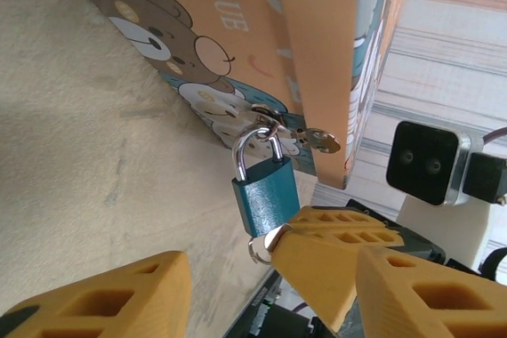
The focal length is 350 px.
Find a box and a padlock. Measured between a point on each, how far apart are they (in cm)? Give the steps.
Box: pixel (247, 16), depth ≈ 7.4 cm
Padlock: pixel (263, 187), depth ≈ 12.9 cm
Gap across the image ≈ 4.4 cm
Depth gap = 12.9 − 7.4 = 5.5 cm
Straight-line distance = √(gap across the image² + depth gap²) = √(4.4² + 5.5²) = 7.0 cm
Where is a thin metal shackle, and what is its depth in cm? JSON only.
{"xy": [261, 130], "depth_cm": 12.8}
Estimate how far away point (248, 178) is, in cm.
13.0
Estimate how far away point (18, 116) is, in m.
0.085
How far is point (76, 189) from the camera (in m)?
0.109
